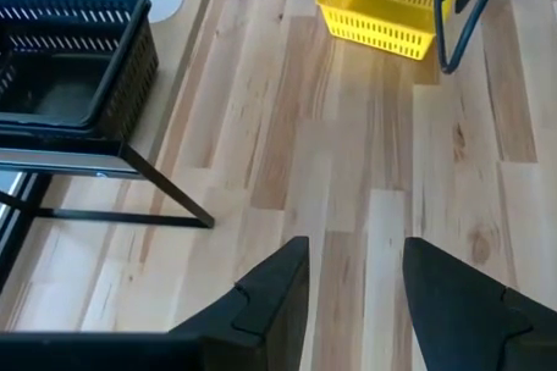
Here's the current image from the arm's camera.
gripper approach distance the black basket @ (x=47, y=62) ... 0.240 meters
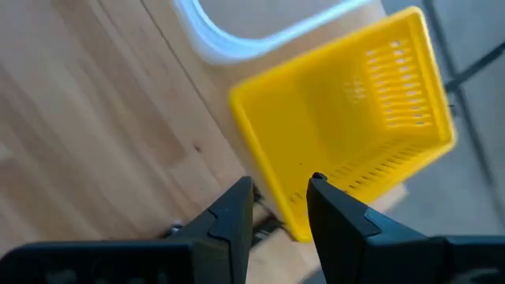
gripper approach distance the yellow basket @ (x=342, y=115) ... 0.301 meters
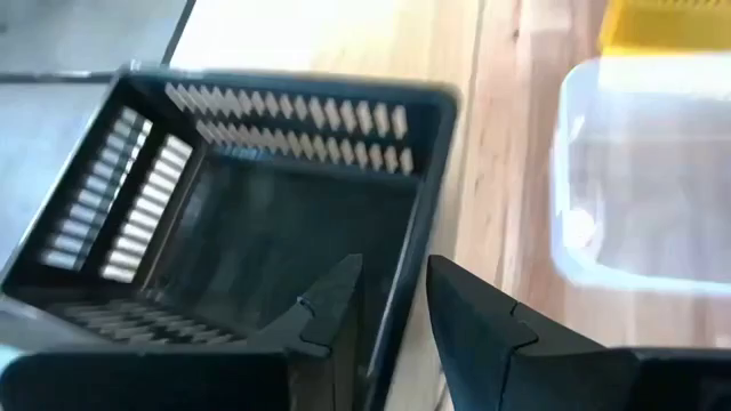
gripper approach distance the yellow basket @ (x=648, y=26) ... 0.260 meters
